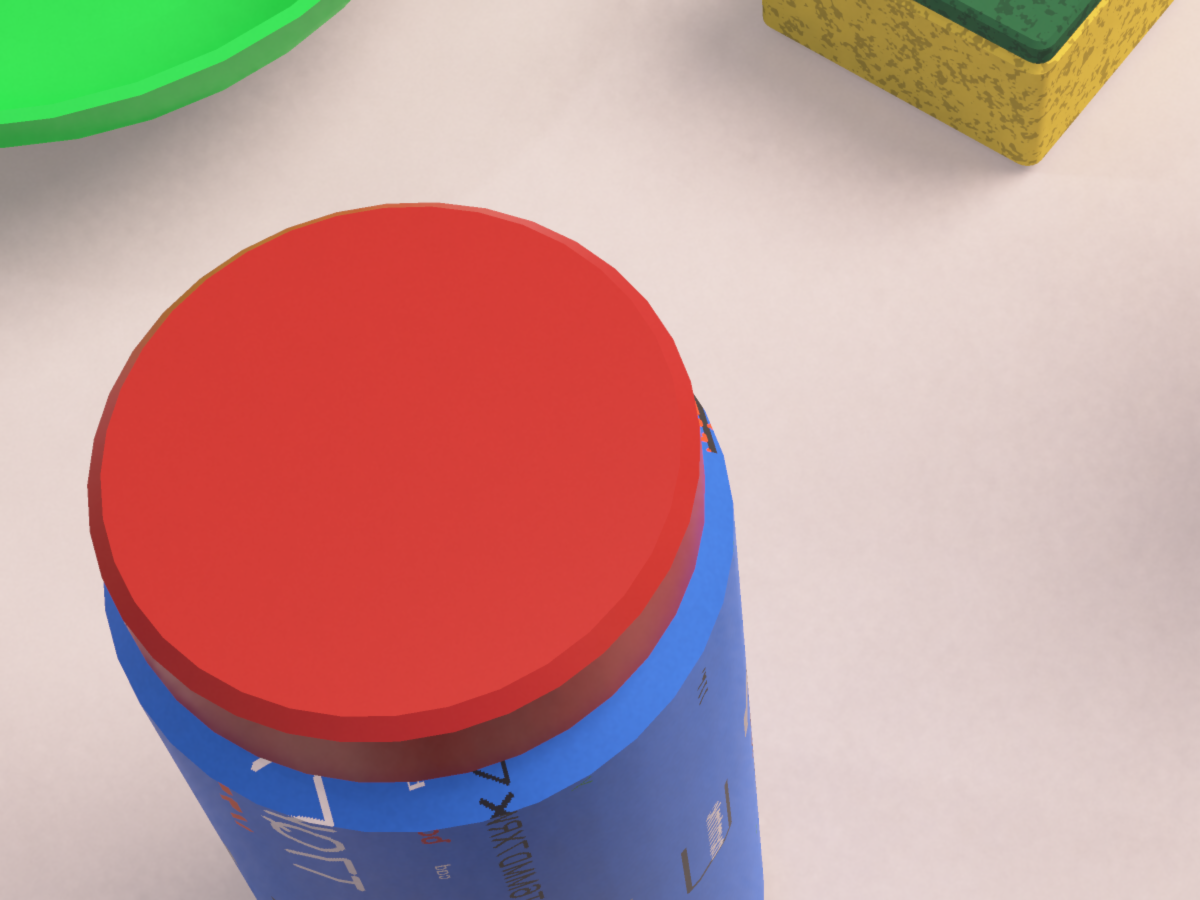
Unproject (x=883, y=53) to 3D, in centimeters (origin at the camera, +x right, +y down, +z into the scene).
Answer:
(5.3, -7.4, 47.0)

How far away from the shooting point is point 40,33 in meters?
0.502

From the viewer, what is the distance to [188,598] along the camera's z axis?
268 mm

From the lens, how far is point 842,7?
1.535 feet

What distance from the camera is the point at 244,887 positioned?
41.4 cm

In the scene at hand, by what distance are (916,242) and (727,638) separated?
186 mm

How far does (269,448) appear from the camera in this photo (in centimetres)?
27.6

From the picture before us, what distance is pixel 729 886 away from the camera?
1.142ft

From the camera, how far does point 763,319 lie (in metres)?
0.459

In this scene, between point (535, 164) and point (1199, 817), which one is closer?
point (1199, 817)

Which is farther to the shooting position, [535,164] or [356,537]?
[535,164]

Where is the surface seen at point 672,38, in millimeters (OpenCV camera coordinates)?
(14, -80, 493)

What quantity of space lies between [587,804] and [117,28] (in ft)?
0.878

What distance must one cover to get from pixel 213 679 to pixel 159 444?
30mm

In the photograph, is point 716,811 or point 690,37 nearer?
point 716,811

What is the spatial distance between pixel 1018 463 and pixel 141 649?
20.7 cm

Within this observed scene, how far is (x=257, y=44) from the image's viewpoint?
442 millimetres
